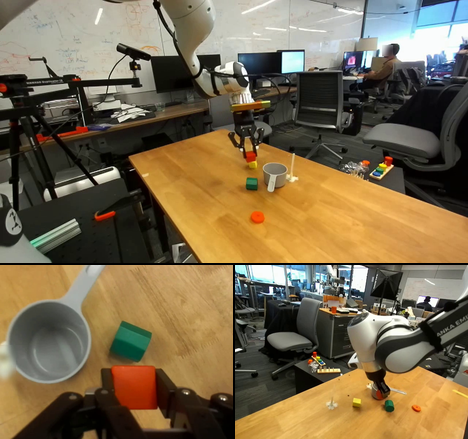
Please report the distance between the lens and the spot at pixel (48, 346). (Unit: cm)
Roughly 26.3 centimeters.
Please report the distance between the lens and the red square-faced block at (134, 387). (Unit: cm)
Roughly 15.7 centimeters.
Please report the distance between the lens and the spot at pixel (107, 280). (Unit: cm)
Roughly 28.8 centimeters.
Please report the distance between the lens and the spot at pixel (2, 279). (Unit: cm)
Roughly 27.4 centimeters.
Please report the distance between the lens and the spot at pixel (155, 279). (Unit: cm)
Roughly 29.4 centimeters.
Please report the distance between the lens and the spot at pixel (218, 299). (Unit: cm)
Roughly 29.7 centimeters.
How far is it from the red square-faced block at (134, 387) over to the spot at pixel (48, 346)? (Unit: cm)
Roughly 14.9 centimeters.
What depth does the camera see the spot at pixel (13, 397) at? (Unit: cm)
Roughly 25.1 centimeters.
